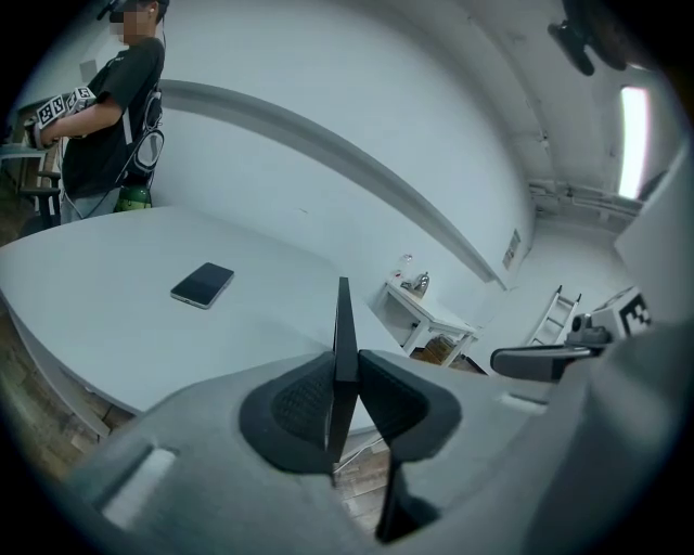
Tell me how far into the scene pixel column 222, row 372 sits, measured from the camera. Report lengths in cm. 15.8 cm
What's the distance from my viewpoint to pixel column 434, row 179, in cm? 104.7 cm
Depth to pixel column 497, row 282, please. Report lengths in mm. 2043 mm
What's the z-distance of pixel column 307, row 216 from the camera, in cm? 103.5 cm
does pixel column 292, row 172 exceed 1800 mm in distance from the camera No
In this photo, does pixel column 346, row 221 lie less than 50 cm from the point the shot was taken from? No
